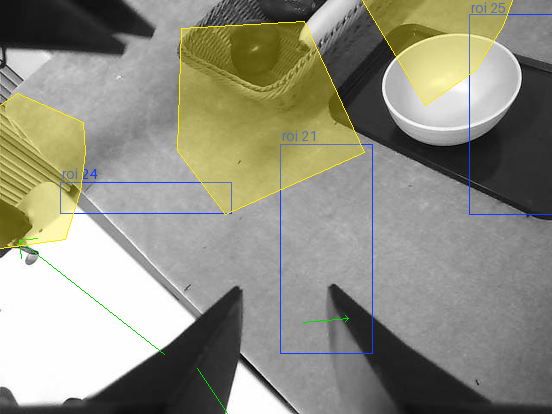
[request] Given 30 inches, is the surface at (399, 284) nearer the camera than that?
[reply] Yes
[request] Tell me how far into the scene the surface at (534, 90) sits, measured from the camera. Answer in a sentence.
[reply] Along the camera's viewing axis, the surface at (534, 90) is 15.6 inches out.
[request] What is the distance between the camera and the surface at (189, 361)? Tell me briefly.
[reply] The surface at (189, 361) sits 3.1 inches from the camera.
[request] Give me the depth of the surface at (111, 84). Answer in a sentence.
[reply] The z-distance from the camera to the surface at (111, 84) is 24.2 inches.
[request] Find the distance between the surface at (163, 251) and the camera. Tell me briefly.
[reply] The depth at the surface at (163, 251) is 17.1 inches.
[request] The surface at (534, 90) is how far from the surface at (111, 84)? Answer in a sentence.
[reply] Measured in 3D, the distance from the surface at (111, 84) to the surface at (534, 90) is 22.6 inches.
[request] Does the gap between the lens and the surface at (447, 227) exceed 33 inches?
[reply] No
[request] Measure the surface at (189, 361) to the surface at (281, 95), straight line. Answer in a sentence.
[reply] The vector from the surface at (189, 361) to the surface at (281, 95) has a length of 14.6 inches.
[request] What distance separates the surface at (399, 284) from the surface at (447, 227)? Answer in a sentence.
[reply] The direct distance between the surface at (399, 284) and the surface at (447, 227) works out to 2.7 inches.
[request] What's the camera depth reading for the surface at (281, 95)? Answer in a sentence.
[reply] In camera coordinates, the surface at (281, 95) has a depth of 16.5 inches.
